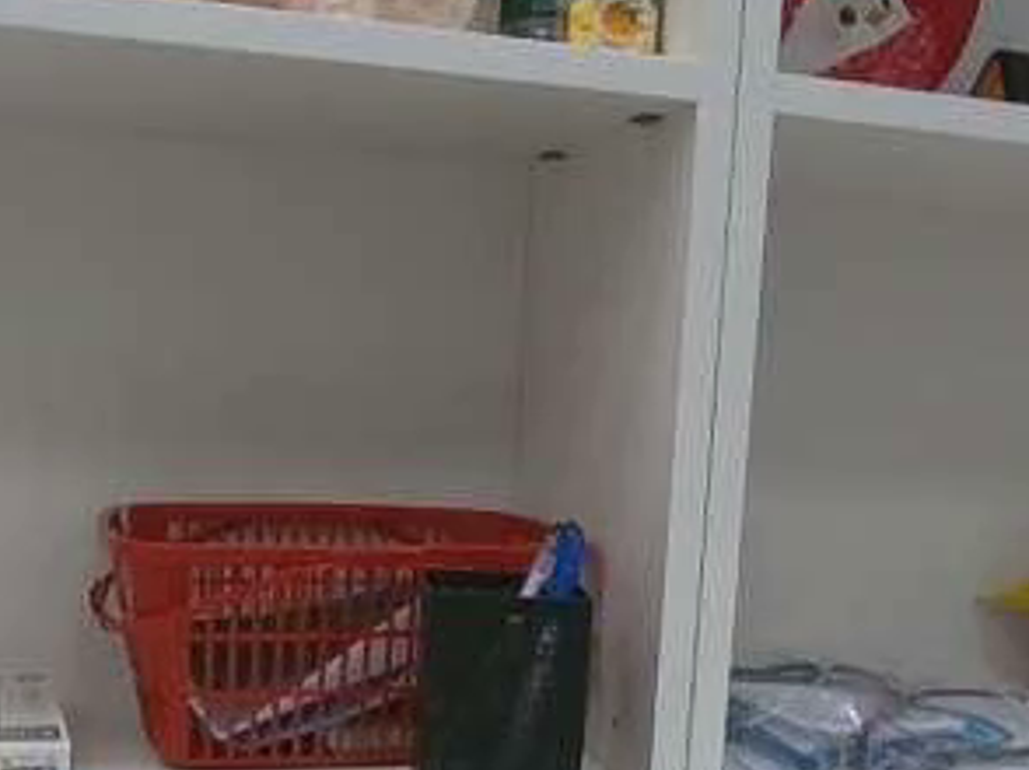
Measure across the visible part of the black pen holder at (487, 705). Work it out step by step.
Real size ≈ 7.1 cm
Edge pixels: (422, 704), (587, 709)
Size in the image = √((587 − 422)² + (709 − 704)²) = 165 px
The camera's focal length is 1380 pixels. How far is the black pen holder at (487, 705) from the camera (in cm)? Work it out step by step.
Distance from the camera = focal length × real size / size in the image = 1380 × 7.1 / 165 = 59.4 cm
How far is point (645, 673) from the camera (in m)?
0.667
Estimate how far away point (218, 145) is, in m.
0.781
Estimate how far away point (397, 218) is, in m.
0.817
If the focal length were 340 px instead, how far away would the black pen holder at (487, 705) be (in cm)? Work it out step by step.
Distance from the camera = focal length × real size / size in the image = 340 × 7.1 / 165 = 14.6 cm
